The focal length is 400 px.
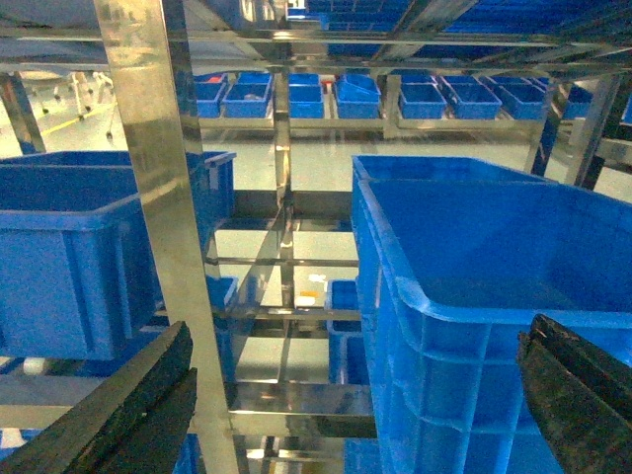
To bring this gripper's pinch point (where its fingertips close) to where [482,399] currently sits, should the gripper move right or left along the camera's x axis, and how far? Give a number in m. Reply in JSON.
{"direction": "right", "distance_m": 0.085}

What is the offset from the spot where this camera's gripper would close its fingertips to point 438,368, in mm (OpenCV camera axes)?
(57, 48, 131)

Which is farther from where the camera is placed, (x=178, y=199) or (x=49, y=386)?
(x=49, y=386)

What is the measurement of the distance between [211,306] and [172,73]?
176 mm

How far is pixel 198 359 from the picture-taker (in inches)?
13.92

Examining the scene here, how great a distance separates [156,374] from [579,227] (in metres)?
0.634

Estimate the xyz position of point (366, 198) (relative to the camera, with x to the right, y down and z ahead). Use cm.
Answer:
(5.0, -6.0, 49.1)

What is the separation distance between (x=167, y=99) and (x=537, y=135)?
3.202 feet

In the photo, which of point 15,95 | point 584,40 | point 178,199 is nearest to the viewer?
point 178,199

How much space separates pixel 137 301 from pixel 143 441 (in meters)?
0.440

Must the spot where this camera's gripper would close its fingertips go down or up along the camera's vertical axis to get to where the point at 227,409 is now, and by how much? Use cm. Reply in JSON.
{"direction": "down", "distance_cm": 13.6}

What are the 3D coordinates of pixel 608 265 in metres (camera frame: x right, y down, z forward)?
(0.369, 0.022, 0.518)

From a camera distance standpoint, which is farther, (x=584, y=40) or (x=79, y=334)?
(x=584, y=40)

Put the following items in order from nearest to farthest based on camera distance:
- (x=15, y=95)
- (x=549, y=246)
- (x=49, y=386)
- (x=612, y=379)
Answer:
(x=612, y=379) → (x=49, y=386) → (x=549, y=246) → (x=15, y=95)

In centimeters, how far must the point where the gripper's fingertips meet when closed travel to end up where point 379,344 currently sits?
25.4

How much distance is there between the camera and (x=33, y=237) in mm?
388

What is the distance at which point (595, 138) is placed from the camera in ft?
3.047

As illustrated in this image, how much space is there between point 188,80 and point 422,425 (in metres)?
0.270

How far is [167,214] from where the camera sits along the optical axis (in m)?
0.282

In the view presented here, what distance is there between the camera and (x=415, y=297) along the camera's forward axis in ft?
0.761

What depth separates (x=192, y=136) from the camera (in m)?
0.270

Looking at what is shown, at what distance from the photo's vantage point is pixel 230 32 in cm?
46.9

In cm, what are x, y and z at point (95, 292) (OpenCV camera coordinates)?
(-24.2, 4.7, 41.5)

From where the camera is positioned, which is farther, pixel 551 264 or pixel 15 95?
pixel 15 95

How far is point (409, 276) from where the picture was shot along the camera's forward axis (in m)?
0.264

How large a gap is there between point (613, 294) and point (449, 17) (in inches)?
15.64

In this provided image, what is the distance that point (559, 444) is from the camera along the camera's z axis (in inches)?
3.42
